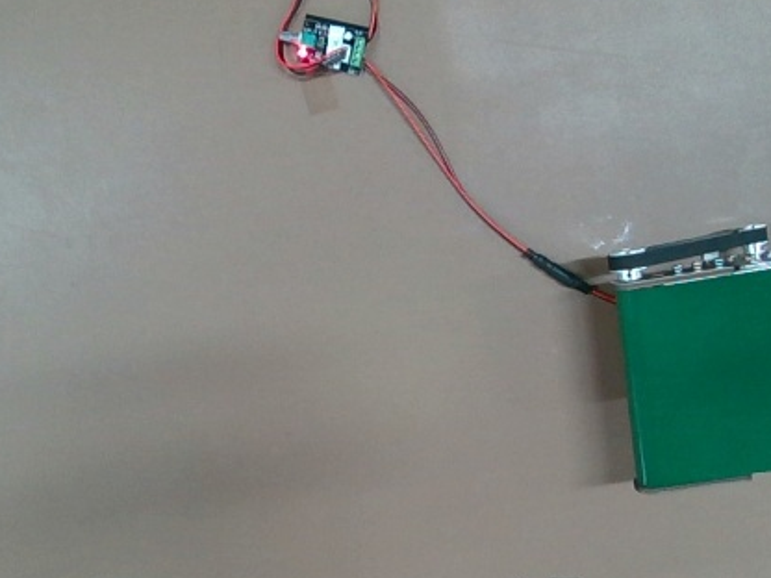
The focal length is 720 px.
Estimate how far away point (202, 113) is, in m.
0.553
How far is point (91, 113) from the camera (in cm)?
55.6
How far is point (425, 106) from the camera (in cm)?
54.7
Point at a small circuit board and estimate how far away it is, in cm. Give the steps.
Location: (328, 37)
Endpoints: (300, 37), (363, 51)
Apparent size = sqrt((363 - 300)**2 + (51 - 37)**2) = 65 px
Real size ~ 4.8 cm
Depth = focal length * real size / apparent size = 720 * 4.8 / 65 = 53.2 cm
